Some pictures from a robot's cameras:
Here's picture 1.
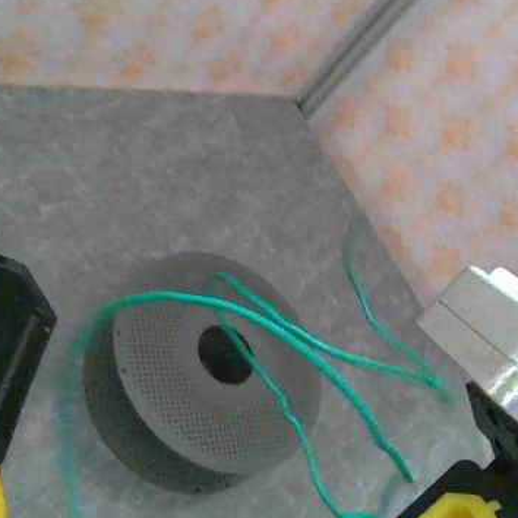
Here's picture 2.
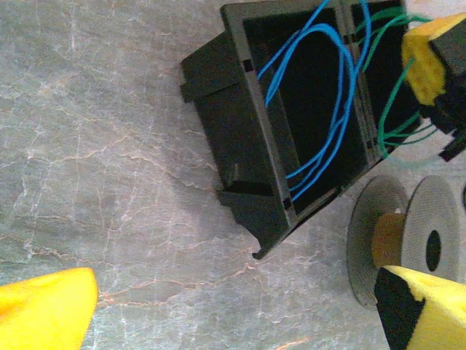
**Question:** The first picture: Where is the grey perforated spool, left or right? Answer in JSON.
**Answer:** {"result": "left"}

